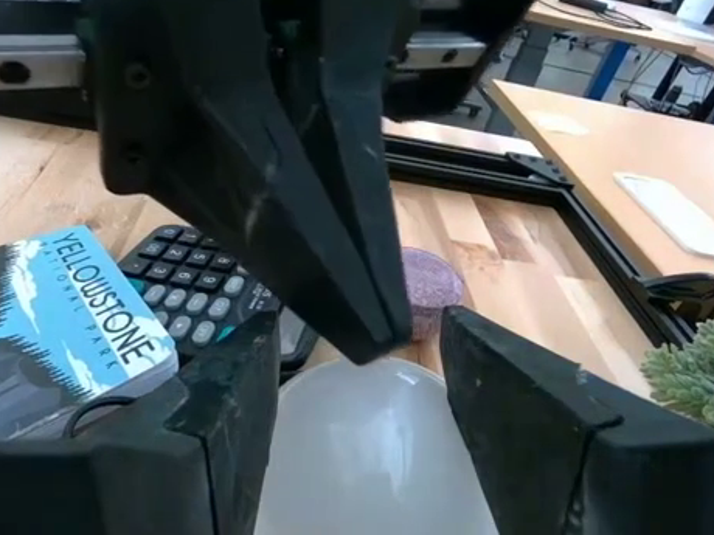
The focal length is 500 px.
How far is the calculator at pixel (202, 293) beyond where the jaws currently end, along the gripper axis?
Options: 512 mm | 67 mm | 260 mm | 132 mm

132 mm

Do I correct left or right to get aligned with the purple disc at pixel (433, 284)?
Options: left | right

right

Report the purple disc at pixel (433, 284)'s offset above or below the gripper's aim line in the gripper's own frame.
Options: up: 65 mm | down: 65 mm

down: 65 mm

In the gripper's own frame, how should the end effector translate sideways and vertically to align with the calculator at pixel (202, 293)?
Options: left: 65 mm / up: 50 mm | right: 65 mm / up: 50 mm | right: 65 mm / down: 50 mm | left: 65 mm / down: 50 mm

left: 65 mm / down: 50 mm

